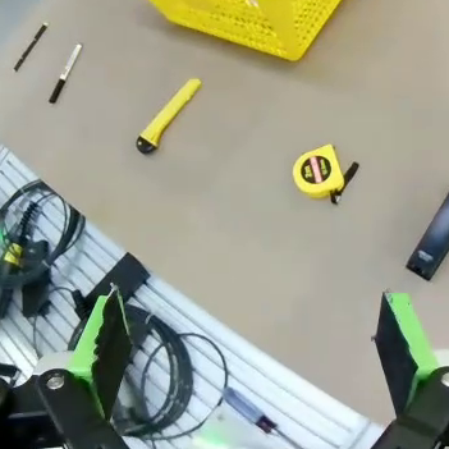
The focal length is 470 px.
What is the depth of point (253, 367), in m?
0.599
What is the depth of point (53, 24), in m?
1.048
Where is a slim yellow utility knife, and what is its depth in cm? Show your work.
Location: (150, 137)
Endpoints: (141, 151), (195, 79)
Size in pixels = √((195 − 141)² + (151 − 79)²) = 90 px
Actual size ≈ 14.6 cm
Depth = focal length × actual size / size in pixels = 470 × 14.6 / 90 = 76.2 cm
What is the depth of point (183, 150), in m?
0.732
